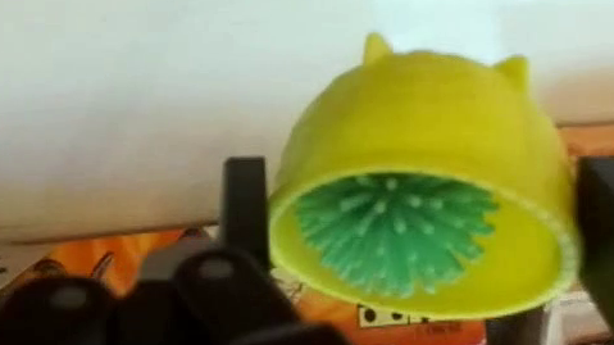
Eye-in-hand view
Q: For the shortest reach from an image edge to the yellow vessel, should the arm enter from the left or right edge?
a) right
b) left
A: a)
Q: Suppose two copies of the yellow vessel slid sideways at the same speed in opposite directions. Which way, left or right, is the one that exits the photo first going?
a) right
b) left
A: a)
